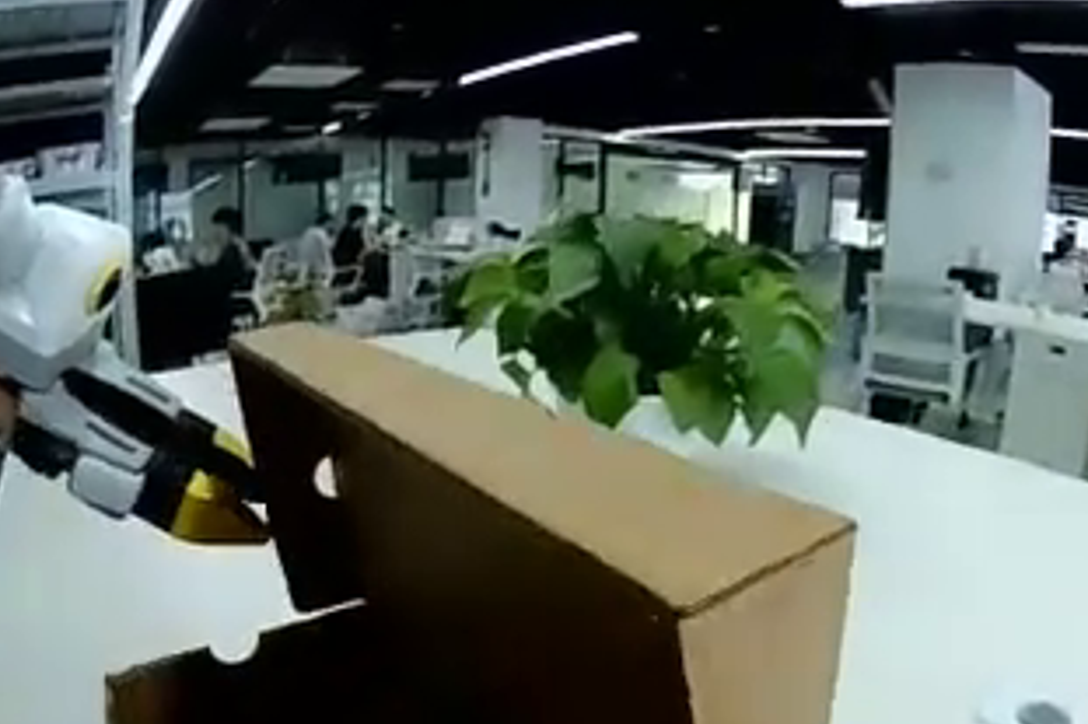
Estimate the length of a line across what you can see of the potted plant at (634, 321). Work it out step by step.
Physical span ≈ 35.8 cm
Edge pixels: (453, 294), (823, 351)
Span in the image = √((823 − 453)² + (351 − 294)²) = 374 px
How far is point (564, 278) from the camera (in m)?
0.590
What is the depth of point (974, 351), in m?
3.105
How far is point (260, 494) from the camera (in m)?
0.317
